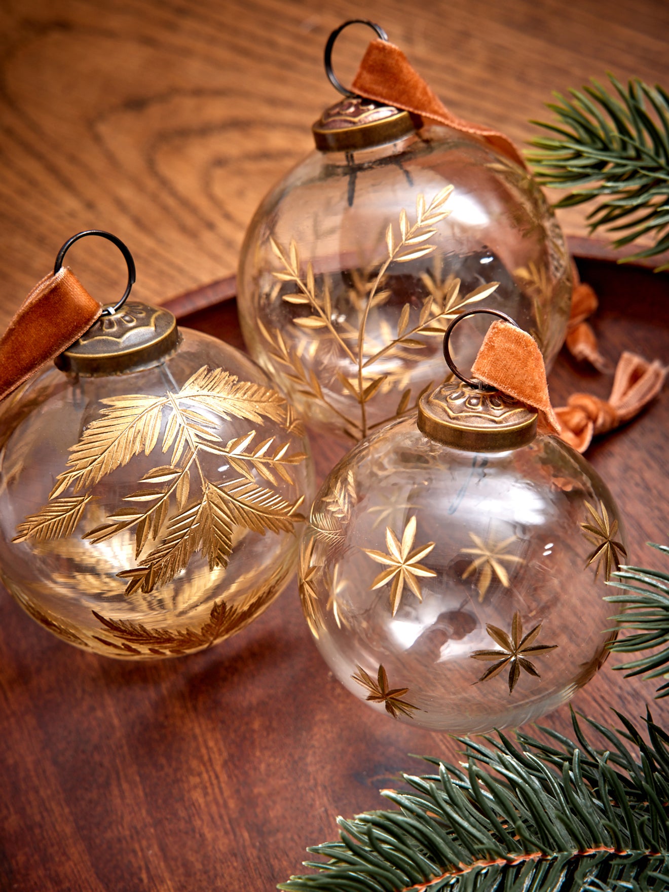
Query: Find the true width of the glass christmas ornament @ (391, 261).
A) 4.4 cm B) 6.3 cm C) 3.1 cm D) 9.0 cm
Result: D
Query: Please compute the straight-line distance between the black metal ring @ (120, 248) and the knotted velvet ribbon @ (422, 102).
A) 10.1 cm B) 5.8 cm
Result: A
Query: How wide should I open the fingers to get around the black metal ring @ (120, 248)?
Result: 1.9 cm
